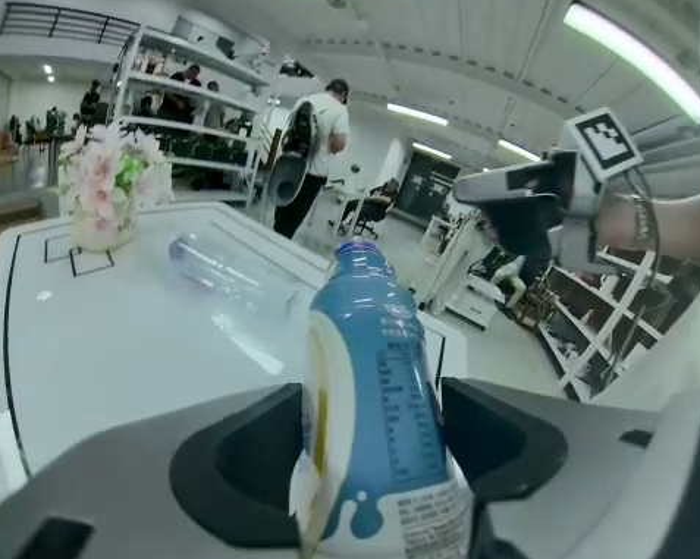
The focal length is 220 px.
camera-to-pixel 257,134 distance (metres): 2.88
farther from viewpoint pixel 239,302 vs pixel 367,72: pixel 367,72
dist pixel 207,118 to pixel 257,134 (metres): 1.07
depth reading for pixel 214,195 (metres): 2.75
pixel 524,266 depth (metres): 2.99
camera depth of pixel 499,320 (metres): 2.63
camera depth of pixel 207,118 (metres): 2.84
